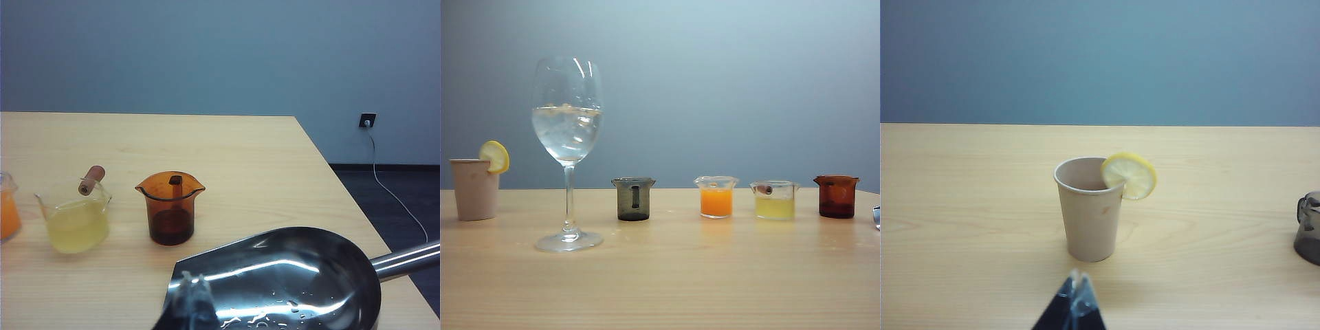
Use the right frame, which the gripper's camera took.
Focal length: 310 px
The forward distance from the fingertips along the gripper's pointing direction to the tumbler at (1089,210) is 171 mm.
